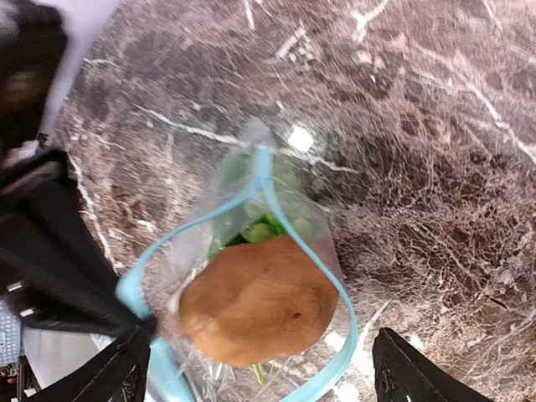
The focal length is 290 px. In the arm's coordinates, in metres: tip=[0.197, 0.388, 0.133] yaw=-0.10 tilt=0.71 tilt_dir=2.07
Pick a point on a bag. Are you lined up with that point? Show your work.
Bag: pixel (243, 288)
Where the gripper would land if it went straight down: (290, 325)
Offset right in the picture ~ -0.018 m
Offset up in the picture ~ 0.017 m
Picture right, in the arm's axes = (cos(yaw), sin(yaw)) = (cos(-0.10), sin(-0.10)) = (0.995, -0.100)
Picture up, in the arm's axes = (-sin(yaw), cos(yaw)) = (0.100, 0.995)
Move = offset right * picture right + offset up * picture up = -0.018 * (0.995, -0.100) + 0.017 * (0.100, 0.995) = (-0.016, 0.019) m
New position = tip + move = (0.197, 0.388) + (-0.016, 0.019) = (0.181, 0.407) m
Length of the move = sqrt((-0.016)**2 + 0.019**2) = 0.025 m
Lined up (within 0.02 m)? 0.025 >= 0.02, so no
